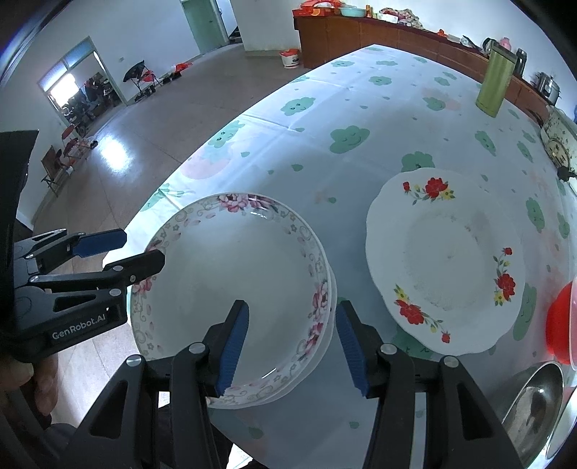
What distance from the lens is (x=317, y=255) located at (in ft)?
0.515

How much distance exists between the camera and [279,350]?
0.508ft

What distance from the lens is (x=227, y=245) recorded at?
202mm

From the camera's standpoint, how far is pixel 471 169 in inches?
8.23

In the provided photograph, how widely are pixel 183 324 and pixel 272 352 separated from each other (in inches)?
3.39

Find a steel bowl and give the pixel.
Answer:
(533, 400)

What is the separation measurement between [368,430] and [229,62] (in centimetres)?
436.8

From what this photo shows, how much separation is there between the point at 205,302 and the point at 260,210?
9.6 centimetres

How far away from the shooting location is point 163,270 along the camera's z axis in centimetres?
18.8

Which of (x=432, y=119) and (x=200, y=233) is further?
(x=432, y=119)

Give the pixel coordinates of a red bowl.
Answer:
(558, 328)

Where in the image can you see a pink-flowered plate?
(230, 295)

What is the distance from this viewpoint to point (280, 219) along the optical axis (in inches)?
7.04

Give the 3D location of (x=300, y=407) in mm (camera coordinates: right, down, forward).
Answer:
(7, 125, 142)

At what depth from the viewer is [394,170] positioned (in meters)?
0.222

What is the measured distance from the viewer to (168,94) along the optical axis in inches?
102.21

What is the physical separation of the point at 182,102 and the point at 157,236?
3.097 m

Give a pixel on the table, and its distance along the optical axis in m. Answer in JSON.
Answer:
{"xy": [379, 119], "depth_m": 0.266}

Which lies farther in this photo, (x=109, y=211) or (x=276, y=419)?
(x=109, y=211)

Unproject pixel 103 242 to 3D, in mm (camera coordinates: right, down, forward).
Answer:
(-153, -5, 133)

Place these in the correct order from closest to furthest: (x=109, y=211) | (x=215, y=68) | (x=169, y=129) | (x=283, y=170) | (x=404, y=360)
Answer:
1. (x=404, y=360)
2. (x=283, y=170)
3. (x=109, y=211)
4. (x=169, y=129)
5. (x=215, y=68)
